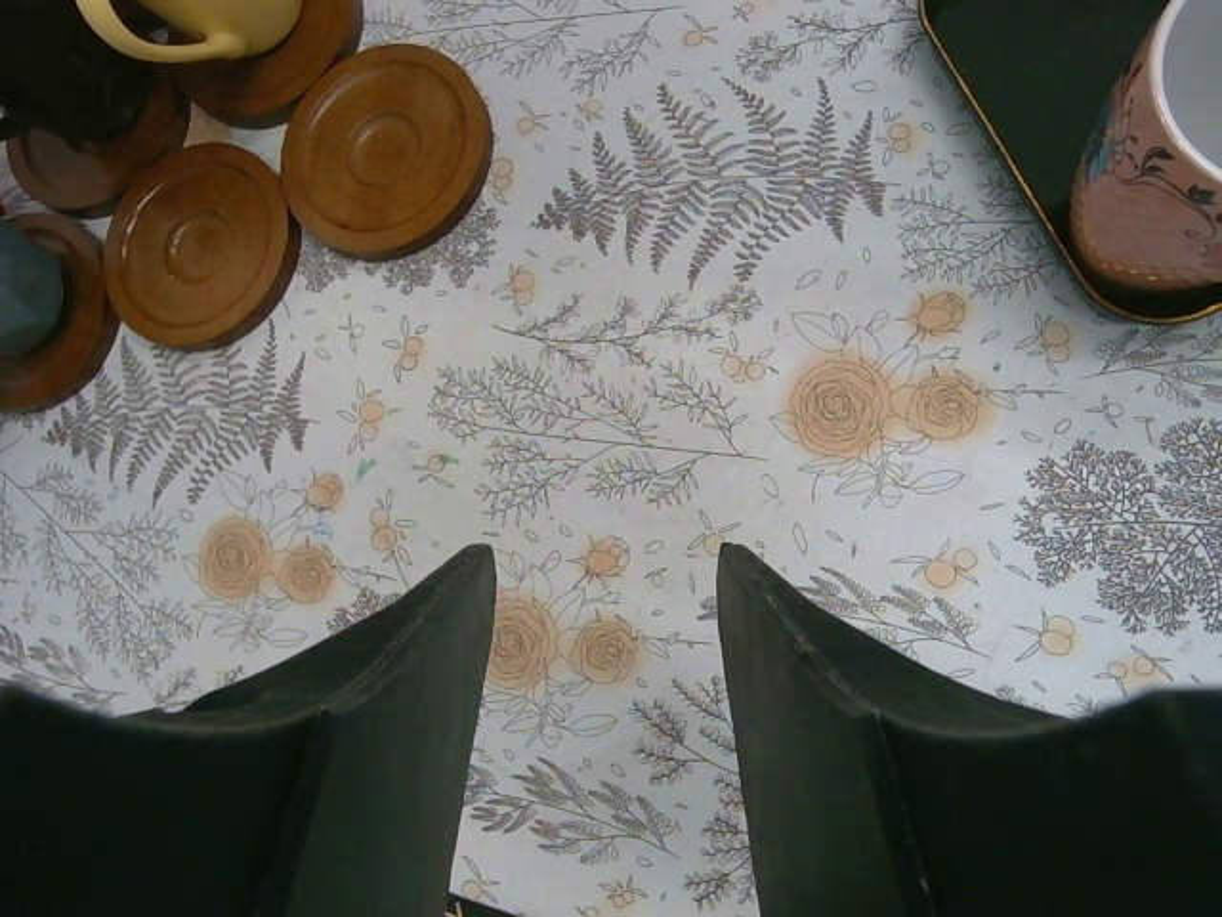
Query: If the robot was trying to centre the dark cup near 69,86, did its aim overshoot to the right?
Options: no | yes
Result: yes
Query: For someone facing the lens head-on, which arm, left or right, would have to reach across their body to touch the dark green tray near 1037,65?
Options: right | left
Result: right
